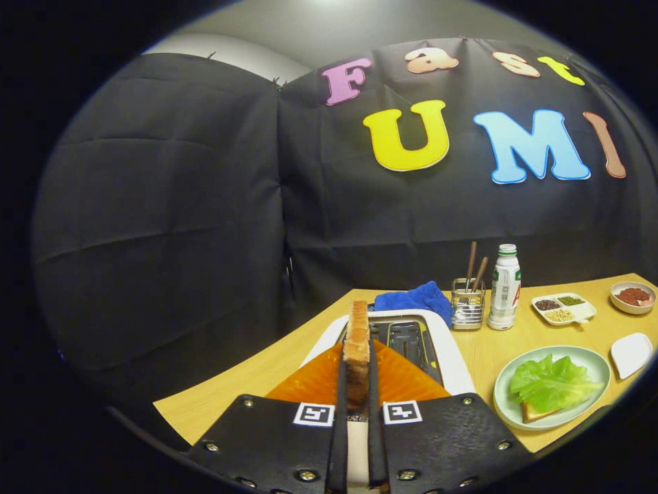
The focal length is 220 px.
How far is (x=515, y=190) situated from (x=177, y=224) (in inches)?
40.74

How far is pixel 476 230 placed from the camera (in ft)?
1.823

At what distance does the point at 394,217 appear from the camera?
2.347 feet

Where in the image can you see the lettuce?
(552, 384)

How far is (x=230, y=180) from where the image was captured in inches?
30.32

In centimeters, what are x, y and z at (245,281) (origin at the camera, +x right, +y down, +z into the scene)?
(-33.1, 15.0, 82.5)

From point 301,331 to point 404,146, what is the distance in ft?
2.379

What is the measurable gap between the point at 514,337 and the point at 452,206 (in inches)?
18.17

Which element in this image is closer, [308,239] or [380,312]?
[380,312]

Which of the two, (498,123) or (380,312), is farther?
(498,123)

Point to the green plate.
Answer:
(508, 405)

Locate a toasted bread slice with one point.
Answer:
(357, 343)

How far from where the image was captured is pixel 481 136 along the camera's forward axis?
49.2 cm

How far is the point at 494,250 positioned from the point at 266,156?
97.5 centimetres

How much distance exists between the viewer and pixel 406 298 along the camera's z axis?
487 millimetres

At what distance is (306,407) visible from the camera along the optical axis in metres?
0.062

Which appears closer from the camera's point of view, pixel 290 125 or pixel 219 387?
pixel 219 387

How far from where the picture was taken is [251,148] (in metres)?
0.831

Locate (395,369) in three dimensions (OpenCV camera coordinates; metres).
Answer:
(0.032, 0.072, 0.095)

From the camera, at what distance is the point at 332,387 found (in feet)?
0.272
